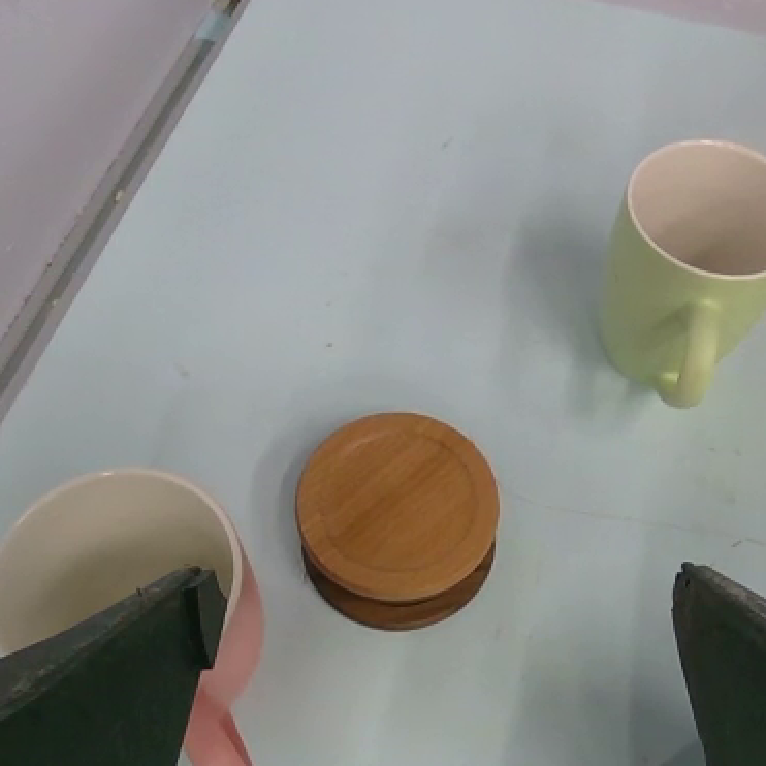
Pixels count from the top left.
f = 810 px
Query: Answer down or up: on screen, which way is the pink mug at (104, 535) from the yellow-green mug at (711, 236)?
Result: Down
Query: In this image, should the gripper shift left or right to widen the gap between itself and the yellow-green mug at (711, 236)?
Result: Left
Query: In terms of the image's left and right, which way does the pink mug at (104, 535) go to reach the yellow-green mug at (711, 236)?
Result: Right
